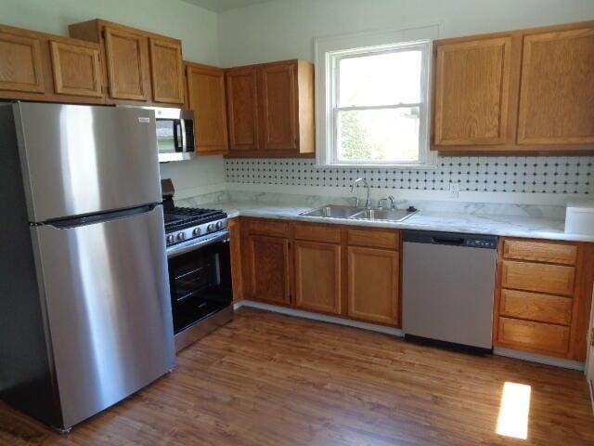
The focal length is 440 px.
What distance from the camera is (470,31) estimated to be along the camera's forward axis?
3188 millimetres

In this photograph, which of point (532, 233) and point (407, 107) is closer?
point (532, 233)

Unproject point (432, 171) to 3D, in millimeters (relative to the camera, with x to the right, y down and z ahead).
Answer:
(1073, -409, 3500)

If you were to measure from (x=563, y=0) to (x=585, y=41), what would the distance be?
50 centimetres

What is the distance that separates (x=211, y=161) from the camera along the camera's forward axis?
4.30 metres

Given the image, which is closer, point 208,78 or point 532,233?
point 532,233

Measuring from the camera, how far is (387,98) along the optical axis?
144 inches

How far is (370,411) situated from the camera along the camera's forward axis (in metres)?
2.42

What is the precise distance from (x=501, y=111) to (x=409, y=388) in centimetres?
186

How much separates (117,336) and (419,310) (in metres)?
1.97

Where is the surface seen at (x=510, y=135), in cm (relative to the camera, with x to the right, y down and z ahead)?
(140, -58, 289)

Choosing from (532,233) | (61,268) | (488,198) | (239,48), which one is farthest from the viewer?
(239,48)

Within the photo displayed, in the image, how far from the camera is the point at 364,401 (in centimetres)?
251

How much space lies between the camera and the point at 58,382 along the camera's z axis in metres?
2.24

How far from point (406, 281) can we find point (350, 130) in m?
1.47

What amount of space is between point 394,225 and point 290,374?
1234 mm

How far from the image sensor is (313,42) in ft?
12.5

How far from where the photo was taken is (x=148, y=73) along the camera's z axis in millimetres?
3141

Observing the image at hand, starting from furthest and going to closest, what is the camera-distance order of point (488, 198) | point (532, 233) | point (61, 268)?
point (488, 198), point (532, 233), point (61, 268)

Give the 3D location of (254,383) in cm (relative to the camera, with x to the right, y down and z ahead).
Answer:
(-26, 99, 273)

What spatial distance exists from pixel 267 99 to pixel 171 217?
1.33 meters

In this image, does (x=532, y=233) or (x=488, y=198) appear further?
(x=488, y=198)

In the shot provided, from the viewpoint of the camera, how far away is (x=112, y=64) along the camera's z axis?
2.88 m
